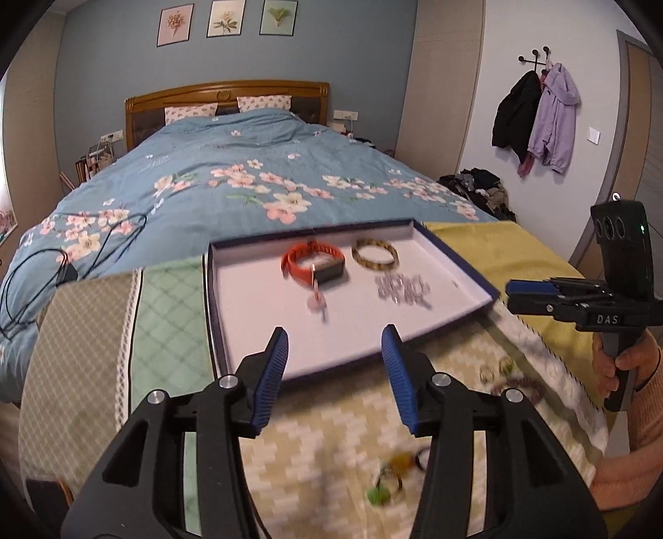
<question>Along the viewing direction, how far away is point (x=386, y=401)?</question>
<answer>18.0cm or so.</answer>
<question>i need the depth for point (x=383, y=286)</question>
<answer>That's 29.0cm.</answer>
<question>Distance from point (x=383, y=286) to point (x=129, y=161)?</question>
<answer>Somewhere around 143.2cm.</answer>
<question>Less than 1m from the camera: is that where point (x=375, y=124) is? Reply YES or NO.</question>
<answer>NO</answer>
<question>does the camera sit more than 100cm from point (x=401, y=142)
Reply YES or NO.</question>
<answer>YES</answer>
